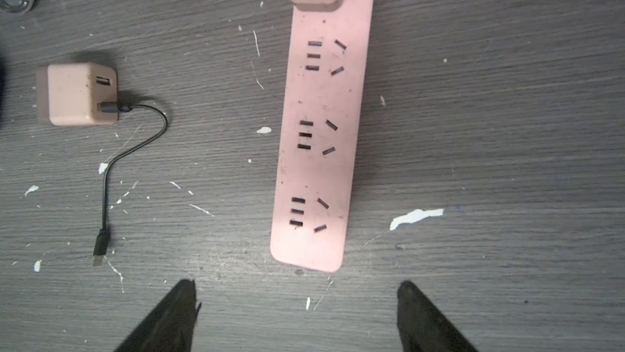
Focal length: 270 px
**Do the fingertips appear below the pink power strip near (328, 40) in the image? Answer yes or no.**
yes

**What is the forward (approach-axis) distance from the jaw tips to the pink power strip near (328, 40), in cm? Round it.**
10

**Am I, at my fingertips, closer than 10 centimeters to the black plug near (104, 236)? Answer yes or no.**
no

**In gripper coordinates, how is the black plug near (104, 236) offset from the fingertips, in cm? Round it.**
16 left, 7 down and 10 forward

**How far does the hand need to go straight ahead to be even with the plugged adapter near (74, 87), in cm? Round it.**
12

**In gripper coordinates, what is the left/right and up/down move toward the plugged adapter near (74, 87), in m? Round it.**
0.16 left and 0.03 up

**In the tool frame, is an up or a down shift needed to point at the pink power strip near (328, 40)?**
up

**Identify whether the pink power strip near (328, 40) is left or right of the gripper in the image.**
right

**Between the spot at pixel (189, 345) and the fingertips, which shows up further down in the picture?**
the spot at pixel (189, 345)

